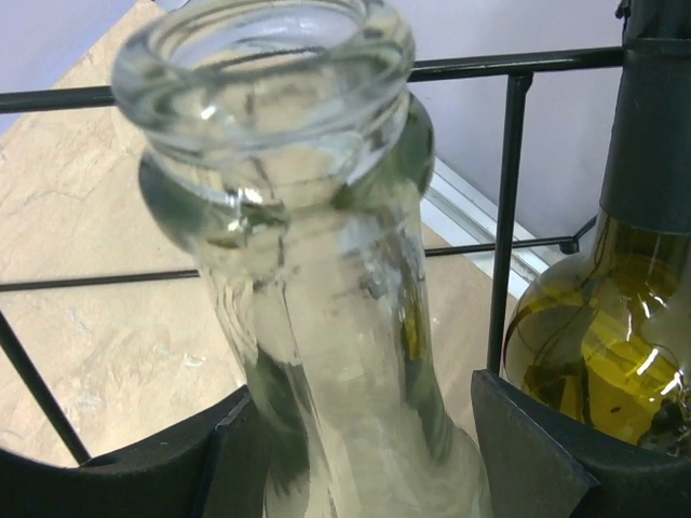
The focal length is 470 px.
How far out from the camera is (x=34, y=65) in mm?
336

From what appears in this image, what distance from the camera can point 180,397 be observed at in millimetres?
306

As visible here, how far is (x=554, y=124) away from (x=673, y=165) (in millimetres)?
145

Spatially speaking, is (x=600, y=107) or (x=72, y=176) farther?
(x=72, y=176)

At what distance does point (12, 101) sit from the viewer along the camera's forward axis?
0.417ft

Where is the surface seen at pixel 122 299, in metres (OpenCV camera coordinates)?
(-0.146, 0.027, 0.320)

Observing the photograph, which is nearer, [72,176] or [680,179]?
[680,179]

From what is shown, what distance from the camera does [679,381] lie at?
0.390 feet

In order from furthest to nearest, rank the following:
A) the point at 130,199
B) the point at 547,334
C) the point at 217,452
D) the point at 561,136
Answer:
the point at 130,199 > the point at 561,136 > the point at 547,334 > the point at 217,452

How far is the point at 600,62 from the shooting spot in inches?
4.43

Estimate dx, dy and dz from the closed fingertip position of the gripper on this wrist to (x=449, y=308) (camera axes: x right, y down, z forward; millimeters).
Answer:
(58, -6, 156)

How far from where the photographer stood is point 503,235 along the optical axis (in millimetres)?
144

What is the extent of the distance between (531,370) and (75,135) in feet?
1.12

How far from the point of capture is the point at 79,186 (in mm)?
336

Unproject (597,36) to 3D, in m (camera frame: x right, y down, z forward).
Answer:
(0.098, -0.087, 0.174)

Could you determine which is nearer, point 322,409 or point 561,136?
point 322,409

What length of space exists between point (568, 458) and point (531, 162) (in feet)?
0.77

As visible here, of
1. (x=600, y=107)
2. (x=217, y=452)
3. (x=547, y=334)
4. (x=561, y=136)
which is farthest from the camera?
(x=561, y=136)

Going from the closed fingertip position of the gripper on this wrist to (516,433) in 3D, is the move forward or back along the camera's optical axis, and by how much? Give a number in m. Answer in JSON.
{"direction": "back", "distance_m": 0.059}

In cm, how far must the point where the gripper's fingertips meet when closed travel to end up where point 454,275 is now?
17.3

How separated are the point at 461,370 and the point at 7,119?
0.36 metres

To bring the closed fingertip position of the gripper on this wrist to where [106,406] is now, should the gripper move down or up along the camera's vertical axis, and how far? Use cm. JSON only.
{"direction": "down", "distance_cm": 5.6}

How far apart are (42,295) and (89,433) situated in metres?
0.10

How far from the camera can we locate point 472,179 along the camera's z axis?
0.33m

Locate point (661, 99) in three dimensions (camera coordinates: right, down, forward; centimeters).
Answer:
(7.0, -3.5, 9.7)

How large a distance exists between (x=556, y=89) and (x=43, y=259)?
0.33 m

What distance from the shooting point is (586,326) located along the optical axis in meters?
0.13
